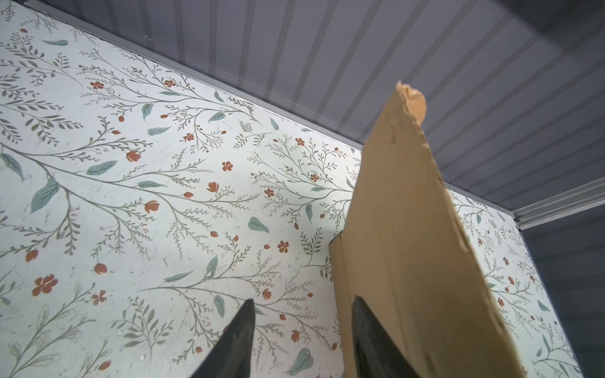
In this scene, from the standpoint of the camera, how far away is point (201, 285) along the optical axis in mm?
242

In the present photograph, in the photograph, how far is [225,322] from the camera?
234 mm

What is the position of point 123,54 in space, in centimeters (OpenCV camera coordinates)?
(-29.5, -20.7, 34.9)

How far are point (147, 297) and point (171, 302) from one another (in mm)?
23

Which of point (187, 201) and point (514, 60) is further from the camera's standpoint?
point (514, 60)

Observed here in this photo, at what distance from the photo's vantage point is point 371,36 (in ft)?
1.096

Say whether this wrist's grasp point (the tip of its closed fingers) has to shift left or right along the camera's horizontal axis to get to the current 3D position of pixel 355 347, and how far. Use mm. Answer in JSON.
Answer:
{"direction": "right", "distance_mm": 23}

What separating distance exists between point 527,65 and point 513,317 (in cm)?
41.4

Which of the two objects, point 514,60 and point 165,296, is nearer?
point 165,296

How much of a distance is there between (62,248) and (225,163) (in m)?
0.190

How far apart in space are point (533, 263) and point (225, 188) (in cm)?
70.5

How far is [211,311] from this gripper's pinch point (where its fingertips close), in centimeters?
18.8

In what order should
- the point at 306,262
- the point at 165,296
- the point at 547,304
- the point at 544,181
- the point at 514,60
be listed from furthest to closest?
1. the point at 544,181
2. the point at 547,304
3. the point at 514,60
4. the point at 306,262
5. the point at 165,296

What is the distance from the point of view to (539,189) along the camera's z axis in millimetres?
535

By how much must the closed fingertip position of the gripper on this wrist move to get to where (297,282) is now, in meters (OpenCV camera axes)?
(-0.007, 0.065, 0.189)

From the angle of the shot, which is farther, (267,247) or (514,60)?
(514,60)

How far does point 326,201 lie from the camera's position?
0.363 meters

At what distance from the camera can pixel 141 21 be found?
367 mm

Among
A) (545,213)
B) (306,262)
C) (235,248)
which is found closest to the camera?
(235,248)

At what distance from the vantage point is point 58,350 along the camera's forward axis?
0.599 ft

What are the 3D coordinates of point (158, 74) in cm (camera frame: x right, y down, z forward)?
(-24.3, -17.9, 35.5)

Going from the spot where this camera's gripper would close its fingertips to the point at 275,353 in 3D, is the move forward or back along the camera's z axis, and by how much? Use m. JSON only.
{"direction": "forward", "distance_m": 0.144}

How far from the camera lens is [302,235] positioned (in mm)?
318

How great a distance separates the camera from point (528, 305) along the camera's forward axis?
427 mm

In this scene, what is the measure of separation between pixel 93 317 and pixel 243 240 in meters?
0.153

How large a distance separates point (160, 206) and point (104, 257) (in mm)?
69

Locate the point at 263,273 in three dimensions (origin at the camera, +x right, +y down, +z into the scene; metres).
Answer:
(-0.050, 0.101, 0.273)
